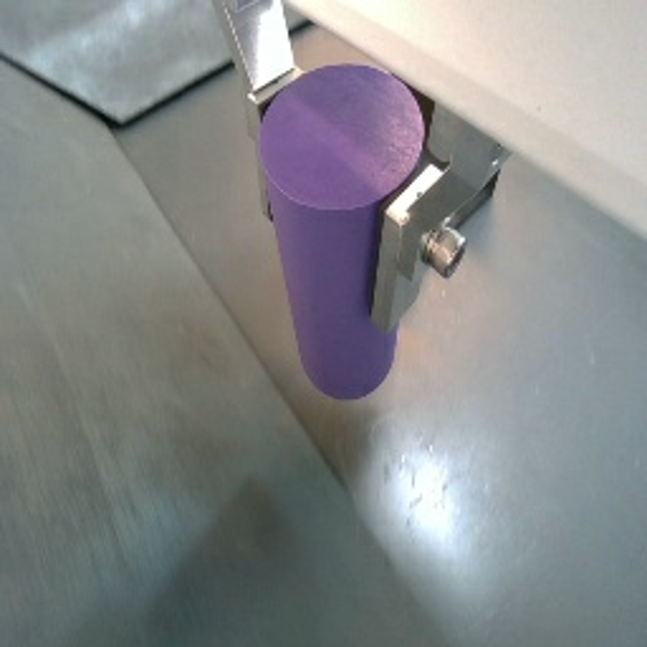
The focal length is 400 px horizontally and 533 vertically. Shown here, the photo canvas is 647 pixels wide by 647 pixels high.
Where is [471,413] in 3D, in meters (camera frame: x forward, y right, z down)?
(0.249, 0.098, 0.043)

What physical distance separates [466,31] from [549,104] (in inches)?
0.67

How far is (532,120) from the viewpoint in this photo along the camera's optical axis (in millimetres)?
64

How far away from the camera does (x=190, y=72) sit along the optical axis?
42.4 cm

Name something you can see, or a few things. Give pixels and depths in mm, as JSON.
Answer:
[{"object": "cylinder", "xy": [347, 228], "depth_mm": 114}]

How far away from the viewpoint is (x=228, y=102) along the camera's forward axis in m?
0.42

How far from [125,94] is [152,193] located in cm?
10.6

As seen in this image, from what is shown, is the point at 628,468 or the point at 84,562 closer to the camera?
the point at 84,562

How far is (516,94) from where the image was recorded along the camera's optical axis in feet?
0.21

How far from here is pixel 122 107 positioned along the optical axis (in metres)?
0.40

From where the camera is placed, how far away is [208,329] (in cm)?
25.2

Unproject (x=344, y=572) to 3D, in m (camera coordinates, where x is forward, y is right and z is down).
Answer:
(0.182, 0.013, 0.087)

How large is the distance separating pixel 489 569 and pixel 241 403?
150mm

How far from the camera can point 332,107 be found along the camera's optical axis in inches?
5.02

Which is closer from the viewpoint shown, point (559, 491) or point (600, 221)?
point (559, 491)

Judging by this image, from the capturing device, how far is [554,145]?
6.3 cm

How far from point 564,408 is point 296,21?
1.392ft
